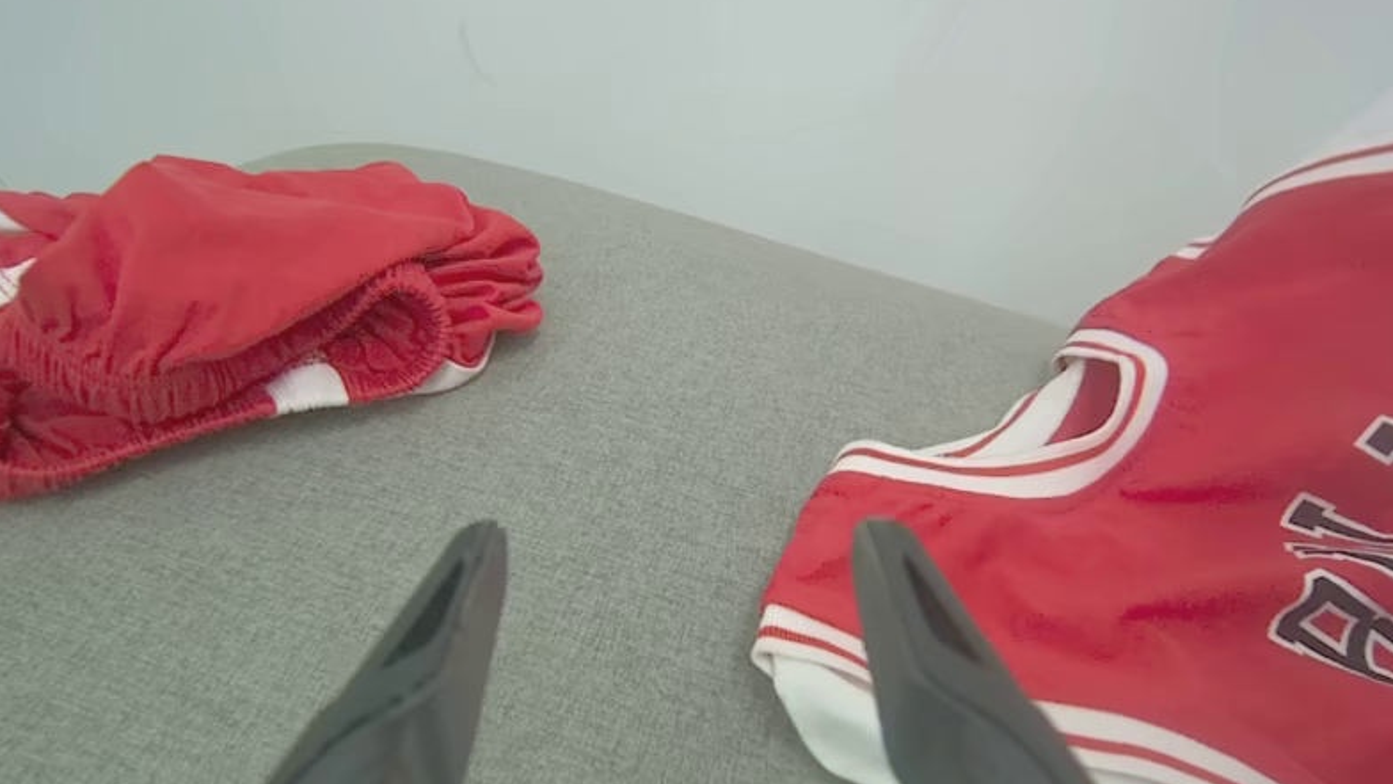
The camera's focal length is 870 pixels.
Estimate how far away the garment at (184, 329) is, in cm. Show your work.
Actual size ≈ 7.0 cm
Edges: (143, 163), (210, 431)
Size in pixels = √((210 - 143)² + (431 - 163)²) = 276 px
Distance = focal length · actual size / size in pixels = 870 · 7.0 / 276 = 22.1 cm
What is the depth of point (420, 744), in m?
0.08
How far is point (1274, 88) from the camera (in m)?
0.52
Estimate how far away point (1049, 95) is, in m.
0.55
